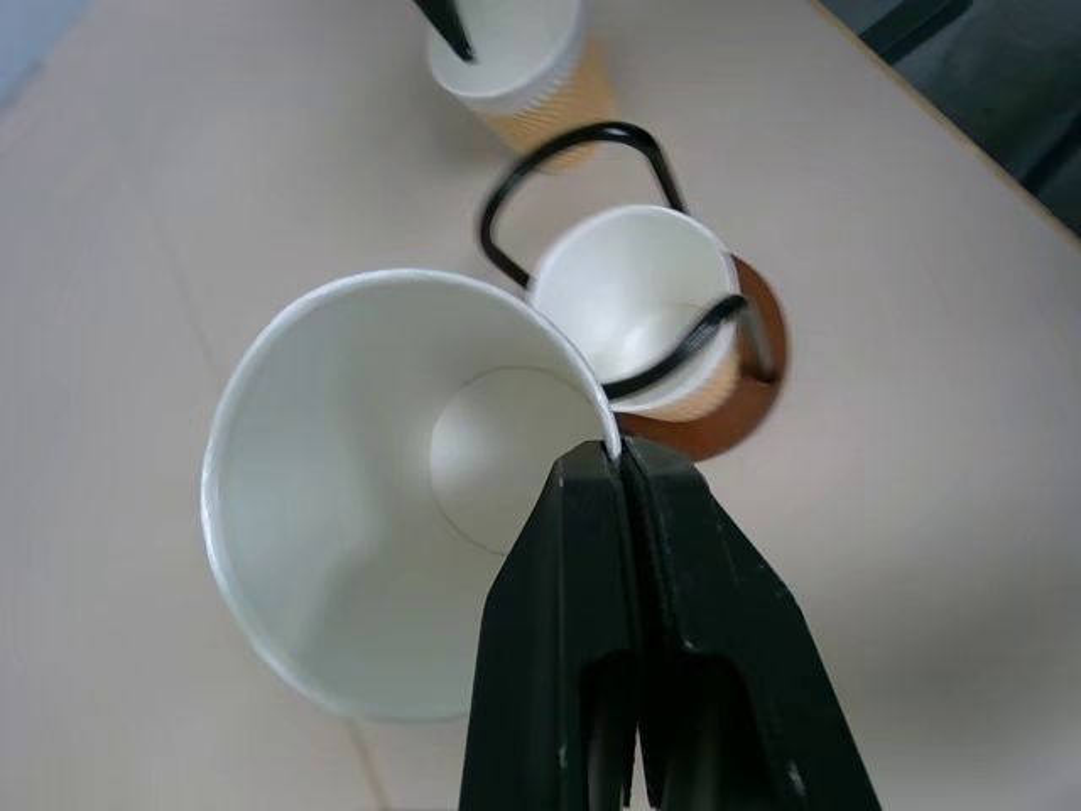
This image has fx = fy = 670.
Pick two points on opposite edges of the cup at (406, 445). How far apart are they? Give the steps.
Physical size ≈ 6.4 cm
Endpoints: (275, 669), (498, 291)
Size in the image = √((498 - 275)² + (669 - 291)²) = 439 px
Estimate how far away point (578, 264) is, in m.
0.245
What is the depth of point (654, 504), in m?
0.073
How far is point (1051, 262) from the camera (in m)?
0.271
